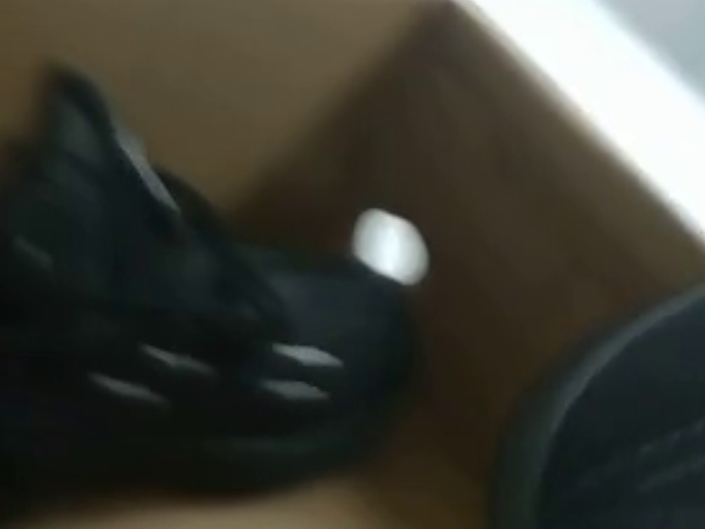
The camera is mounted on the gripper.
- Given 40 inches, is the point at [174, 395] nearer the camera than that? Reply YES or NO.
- YES
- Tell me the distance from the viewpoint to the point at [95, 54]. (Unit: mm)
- Its depth is about 474 millimetres.
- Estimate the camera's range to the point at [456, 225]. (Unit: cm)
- Somewhere near 52.9 centimetres.
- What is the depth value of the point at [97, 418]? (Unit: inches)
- Roughly 16.8 inches from the viewpoint.
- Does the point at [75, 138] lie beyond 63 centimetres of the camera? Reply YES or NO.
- NO
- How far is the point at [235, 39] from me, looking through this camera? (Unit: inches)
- Depth: 19.8 inches.
